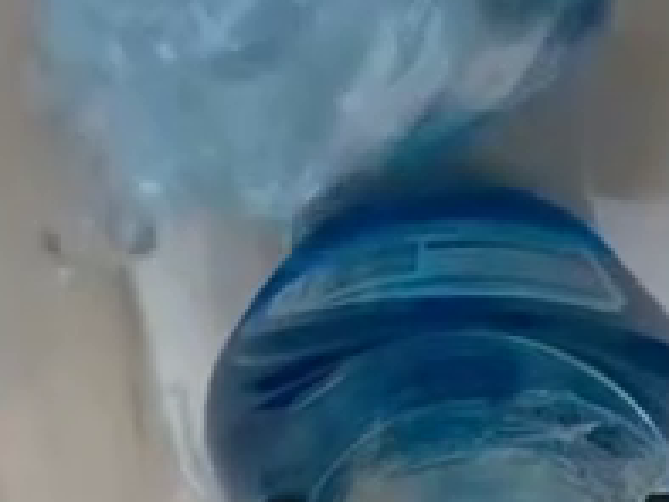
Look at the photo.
Input: Tell which is farther away: the surface at <572, 184> or the surface at <511, 364>.
Output: Of the surface at <572, 184> and the surface at <511, 364>, the more distant from the viewpoint is the surface at <572, 184>.
Input: In this picture, how far from the camera is the surface at <174, 1>, in m?
Output: The depth at the surface at <174, 1> is 0.129 meters.
Input: What's the distance to the surface at <419, 306> from the camera position, in m?
Output: In camera coordinates, the surface at <419, 306> has a depth of 0.131 meters.
